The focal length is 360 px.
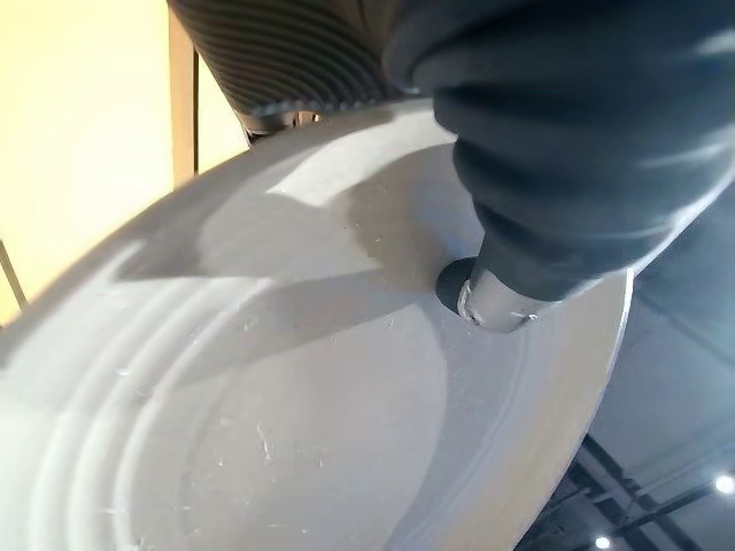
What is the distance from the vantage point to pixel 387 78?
6.6cm

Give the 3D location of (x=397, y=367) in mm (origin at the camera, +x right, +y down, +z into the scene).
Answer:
(9, 27, 137)

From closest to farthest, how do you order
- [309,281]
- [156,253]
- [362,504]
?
[156,253] → [309,281] → [362,504]

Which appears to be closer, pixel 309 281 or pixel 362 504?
pixel 309 281

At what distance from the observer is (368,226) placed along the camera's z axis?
9.6cm

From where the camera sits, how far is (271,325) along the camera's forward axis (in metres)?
0.100

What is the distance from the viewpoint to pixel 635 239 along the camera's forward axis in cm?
6.0

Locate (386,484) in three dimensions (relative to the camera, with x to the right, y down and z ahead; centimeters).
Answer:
(0.5, 7.9, 15.0)

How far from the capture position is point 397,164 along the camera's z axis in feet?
0.269

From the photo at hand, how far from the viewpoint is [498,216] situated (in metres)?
0.072

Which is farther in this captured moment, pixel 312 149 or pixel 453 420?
pixel 453 420

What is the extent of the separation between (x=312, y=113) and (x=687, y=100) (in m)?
0.064

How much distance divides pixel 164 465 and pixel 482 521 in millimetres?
147

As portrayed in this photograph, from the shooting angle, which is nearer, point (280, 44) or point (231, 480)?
point (280, 44)

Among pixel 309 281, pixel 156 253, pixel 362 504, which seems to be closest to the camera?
pixel 156 253

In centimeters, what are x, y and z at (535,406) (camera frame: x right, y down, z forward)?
(7.9, 5.4, 17.7)

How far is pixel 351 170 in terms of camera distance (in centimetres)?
7.6

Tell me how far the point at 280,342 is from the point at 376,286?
34 millimetres

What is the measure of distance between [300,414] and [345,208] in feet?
0.241

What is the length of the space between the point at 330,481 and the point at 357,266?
0.085 meters

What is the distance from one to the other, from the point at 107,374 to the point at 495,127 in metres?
0.084

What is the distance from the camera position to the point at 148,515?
96 mm

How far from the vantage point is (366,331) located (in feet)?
0.410
